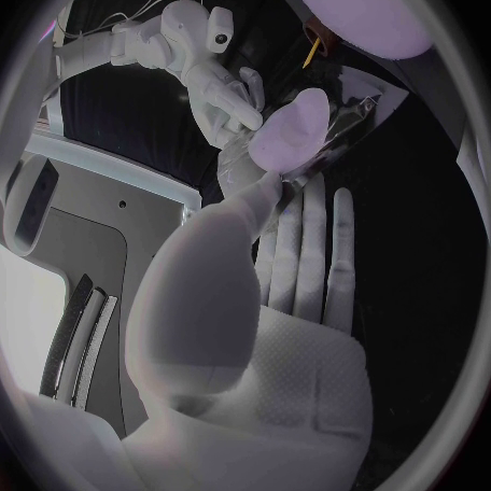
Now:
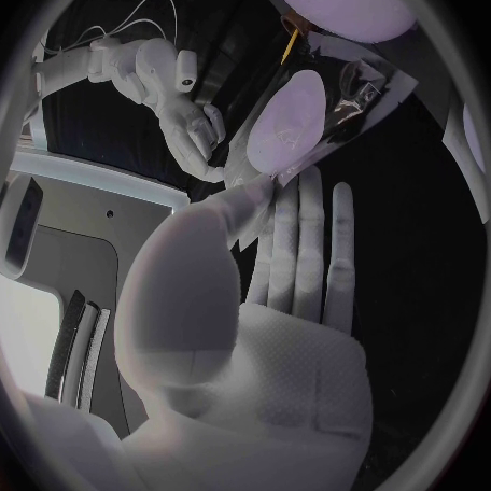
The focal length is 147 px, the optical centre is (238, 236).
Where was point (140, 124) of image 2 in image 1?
[156, 117]
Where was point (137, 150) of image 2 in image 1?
[152, 143]
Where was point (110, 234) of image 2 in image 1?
[121, 224]
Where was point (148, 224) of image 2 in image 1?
[159, 218]
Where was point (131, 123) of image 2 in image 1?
[148, 115]
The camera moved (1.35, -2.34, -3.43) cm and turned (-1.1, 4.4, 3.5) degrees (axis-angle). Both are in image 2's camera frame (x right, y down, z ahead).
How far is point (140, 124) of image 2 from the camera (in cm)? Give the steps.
Same point in image 1: (156, 117)
Lens distortion: too large to triangulate
Estimated depth: about 86.8 cm
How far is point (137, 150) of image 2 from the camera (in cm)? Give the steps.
Same point in image 1: (152, 143)
Lens distortion: too large to triangulate
Estimated depth: about 104.4 cm
